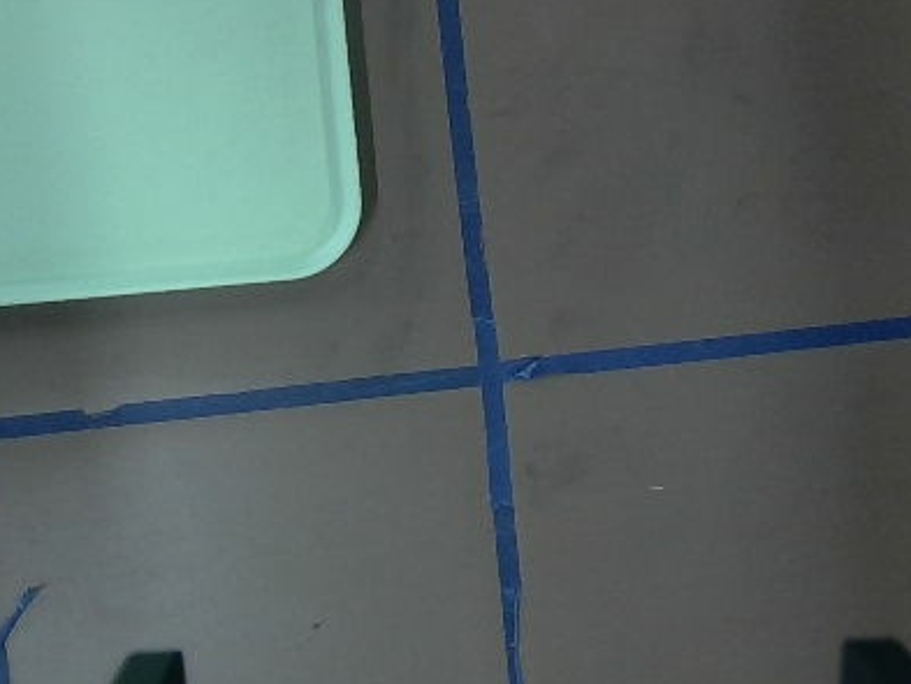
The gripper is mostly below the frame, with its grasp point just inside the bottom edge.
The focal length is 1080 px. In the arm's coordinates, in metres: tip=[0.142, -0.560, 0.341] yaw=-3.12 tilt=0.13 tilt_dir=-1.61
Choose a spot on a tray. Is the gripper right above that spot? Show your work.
Tray: pixel (12, 15)
Going straight down, the gripper lands at: (455, 426)
Gap right in the picture ~ -0.198 m
Gap up in the picture ~ 0.194 m
Picture right, in the arm's axes = (cos(yaw), sin(yaw)) = (cos(-3.12), sin(-3.12)) = (-1.000, -0.022)
Picture up, in the arm's axes = (-sin(yaw), cos(yaw)) = (0.022, -1.000)
Move = gap right * picture right + gap up * picture up = -0.198 * (-1.000, -0.022) + 0.194 * (0.022, -1.000) = (0.202, -0.190) m
Goal = tip + move = (0.142, -0.560) + (0.202, -0.190) = (0.344, -0.750) m
Length of the move = sqrt(0.202**2 + (-0.190)**2) = 0.277 m
Lined up (within 0.02 m)? 0.277 >= 0.02, so no
